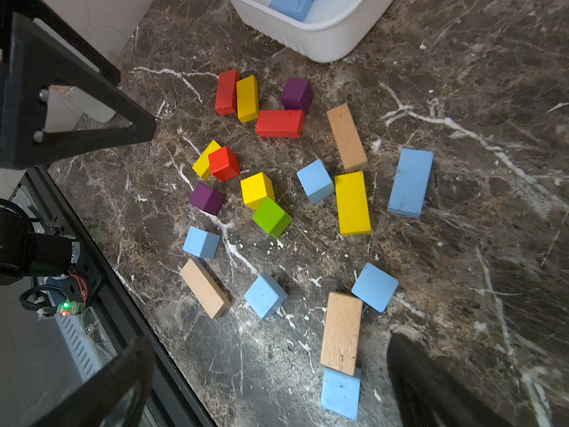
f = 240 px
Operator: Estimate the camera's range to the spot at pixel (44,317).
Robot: Around 38.6 centimetres.
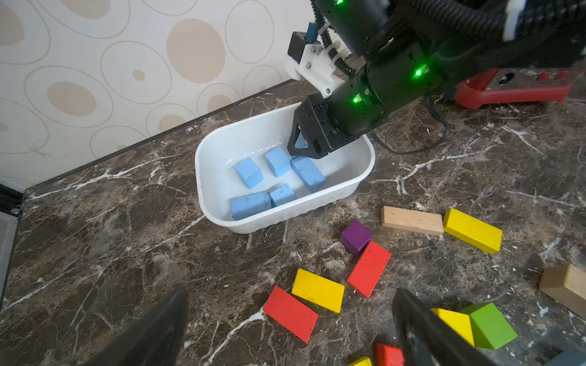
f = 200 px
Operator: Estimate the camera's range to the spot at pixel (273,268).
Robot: Around 27.7 centimetres.
